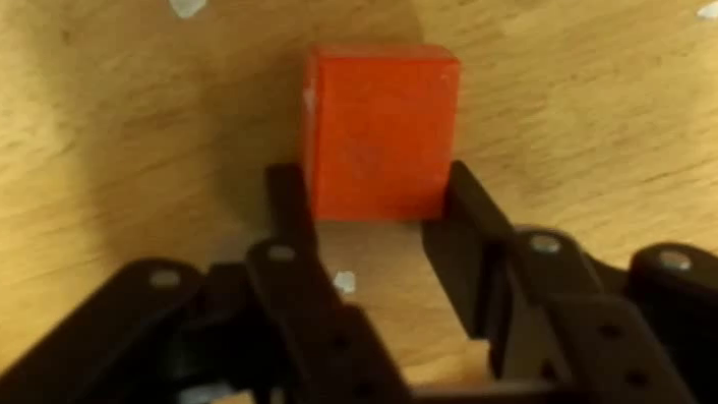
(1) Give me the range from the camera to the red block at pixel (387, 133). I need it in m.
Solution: 0.148
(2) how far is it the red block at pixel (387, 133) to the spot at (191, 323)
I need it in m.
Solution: 0.058
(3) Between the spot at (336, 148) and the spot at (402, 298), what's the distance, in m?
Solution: 0.049
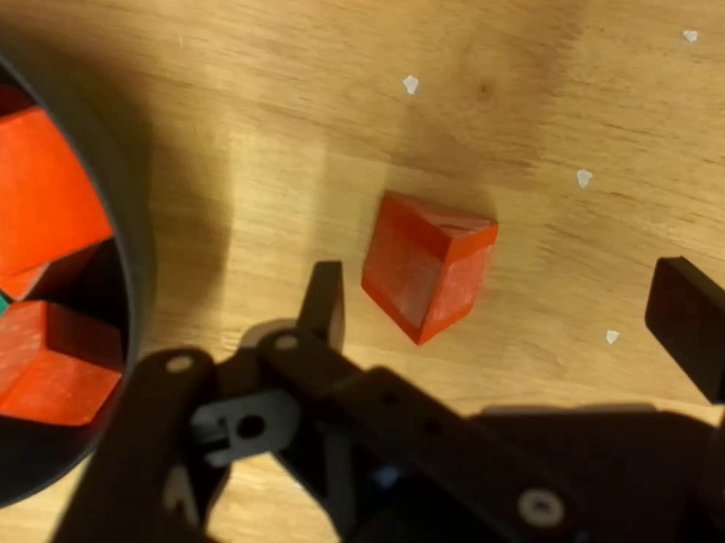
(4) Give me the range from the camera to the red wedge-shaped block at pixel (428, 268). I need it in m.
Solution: 0.187
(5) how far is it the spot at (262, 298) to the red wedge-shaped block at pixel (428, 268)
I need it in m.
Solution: 0.080
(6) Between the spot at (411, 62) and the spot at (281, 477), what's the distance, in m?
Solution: 0.189
